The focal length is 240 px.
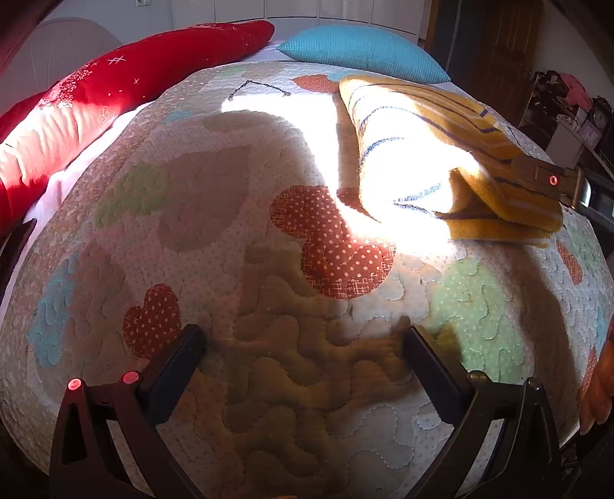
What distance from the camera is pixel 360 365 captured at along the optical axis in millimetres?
101

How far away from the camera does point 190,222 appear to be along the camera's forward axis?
0.152m

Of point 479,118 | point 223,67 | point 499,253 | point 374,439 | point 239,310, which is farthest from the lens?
point 223,67

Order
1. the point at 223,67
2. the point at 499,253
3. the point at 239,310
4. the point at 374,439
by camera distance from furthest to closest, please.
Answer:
the point at 223,67
the point at 499,253
the point at 239,310
the point at 374,439

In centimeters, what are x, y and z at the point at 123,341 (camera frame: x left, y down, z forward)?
(10.2, 4.8, 9.8)

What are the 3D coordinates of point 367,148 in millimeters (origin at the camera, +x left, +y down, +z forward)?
(-39, -66, 131)

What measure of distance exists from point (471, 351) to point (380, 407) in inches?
2.44

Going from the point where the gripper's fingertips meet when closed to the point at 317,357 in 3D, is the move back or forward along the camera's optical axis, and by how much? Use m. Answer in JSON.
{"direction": "back", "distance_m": 0.027}

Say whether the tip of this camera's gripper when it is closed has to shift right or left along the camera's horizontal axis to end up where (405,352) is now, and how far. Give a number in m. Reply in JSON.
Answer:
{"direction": "right", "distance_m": 0.050}

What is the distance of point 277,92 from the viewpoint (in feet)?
1.056

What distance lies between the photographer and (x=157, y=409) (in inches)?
2.24

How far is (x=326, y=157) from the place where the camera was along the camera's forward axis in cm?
19.6

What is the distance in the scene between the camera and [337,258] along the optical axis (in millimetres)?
135

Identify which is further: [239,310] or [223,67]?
[223,67]

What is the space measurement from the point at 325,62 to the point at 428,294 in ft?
1.924

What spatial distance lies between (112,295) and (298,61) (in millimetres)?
620

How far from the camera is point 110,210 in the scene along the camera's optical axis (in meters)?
0.158

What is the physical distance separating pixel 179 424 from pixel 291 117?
0.305 metres

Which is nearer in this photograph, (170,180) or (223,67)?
(170,180)

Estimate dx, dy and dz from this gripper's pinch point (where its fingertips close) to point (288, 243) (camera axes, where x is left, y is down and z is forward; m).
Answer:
(0.009, -0.042, 0.010)

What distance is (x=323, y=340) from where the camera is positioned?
10.8 cm

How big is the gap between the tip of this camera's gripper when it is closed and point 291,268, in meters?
0.029

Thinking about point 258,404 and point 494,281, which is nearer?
point 258,404

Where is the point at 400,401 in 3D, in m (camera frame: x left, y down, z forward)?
(-0.046, 0.069, 0.090)

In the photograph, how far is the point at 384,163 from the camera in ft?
0.403

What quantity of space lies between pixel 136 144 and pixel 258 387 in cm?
31.1

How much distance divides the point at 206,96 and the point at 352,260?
0.382 metres
